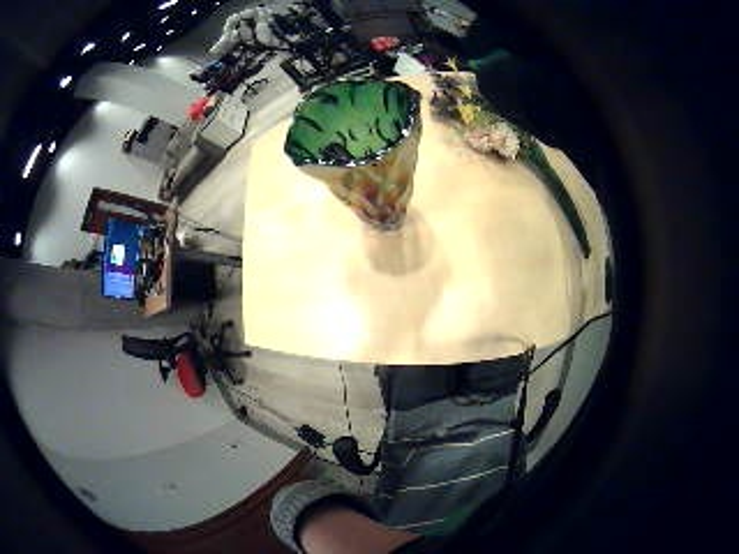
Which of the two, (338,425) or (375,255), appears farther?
(338,425)

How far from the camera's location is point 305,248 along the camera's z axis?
0.394 m

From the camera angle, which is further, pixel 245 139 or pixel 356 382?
pixel 245 139

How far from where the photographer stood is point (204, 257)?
100.2 cm

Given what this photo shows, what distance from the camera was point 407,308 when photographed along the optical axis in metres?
0.281

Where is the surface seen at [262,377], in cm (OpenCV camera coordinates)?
(-48.1, 84.3, 143.6)

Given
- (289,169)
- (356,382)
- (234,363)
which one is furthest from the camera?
(234,363)

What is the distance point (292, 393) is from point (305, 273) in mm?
1297

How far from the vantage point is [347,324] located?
33.2 centimetres

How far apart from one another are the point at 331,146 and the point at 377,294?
0.790 feet

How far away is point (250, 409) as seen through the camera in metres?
1.553

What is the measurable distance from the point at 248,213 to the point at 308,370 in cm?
110.6

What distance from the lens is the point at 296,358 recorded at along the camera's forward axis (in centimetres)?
125.1

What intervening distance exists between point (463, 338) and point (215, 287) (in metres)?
1.936

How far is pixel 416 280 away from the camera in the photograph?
27.7 centimetres

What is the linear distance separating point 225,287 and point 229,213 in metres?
0.797

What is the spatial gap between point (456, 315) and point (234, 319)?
5.537 ft

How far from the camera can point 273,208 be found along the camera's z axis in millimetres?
457

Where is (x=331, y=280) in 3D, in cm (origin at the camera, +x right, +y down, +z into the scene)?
(2.9, -0.4, 35.6)

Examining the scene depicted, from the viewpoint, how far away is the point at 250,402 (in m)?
1.551

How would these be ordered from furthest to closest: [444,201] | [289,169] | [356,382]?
[356,382]
[289,169]
[444,201]

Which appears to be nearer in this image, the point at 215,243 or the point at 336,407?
the point at 336,407

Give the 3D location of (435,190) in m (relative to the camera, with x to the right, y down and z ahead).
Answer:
(0.214, -0.166, 0.263)
